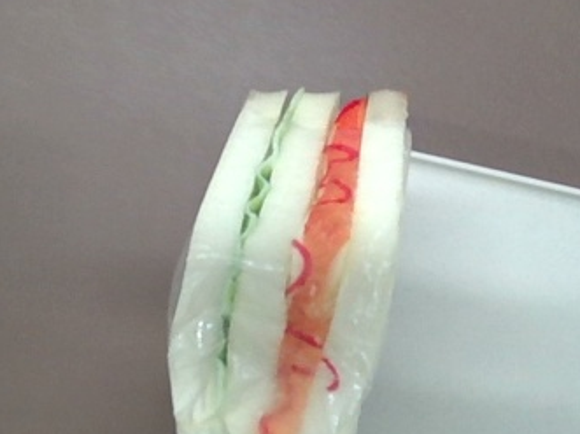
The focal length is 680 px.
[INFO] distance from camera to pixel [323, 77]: 14 inches
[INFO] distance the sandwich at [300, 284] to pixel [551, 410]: 11 inches
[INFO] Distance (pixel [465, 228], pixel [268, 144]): 9 inches
